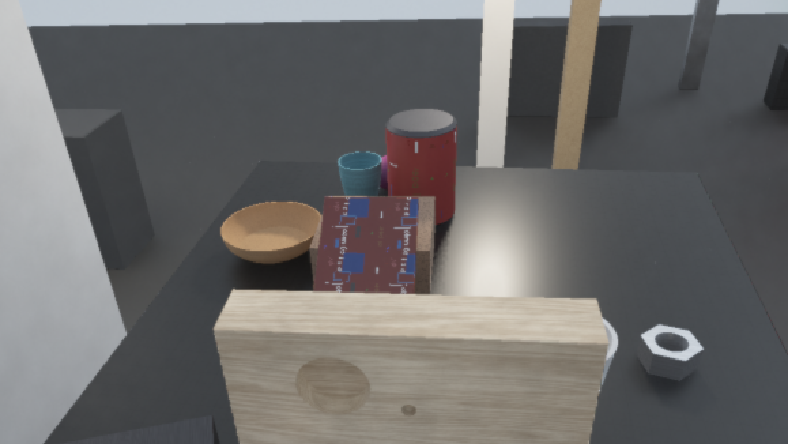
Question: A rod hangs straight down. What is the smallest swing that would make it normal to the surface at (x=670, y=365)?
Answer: 89°

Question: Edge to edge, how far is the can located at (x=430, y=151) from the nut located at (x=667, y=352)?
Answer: 26 cm

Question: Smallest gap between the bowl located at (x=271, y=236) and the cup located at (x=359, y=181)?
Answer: 6 cm

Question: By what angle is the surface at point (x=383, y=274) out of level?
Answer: 32°

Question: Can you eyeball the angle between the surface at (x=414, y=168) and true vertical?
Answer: 0°

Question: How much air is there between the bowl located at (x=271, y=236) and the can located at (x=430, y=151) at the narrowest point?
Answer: 8 cm

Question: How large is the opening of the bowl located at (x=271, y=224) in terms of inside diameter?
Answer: 10 cm

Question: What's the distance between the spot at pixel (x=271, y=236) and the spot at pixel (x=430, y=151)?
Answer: 19 cm

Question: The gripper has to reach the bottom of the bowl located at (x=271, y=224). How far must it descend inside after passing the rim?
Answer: 2 cm

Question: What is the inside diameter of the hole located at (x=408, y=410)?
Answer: 1 cm

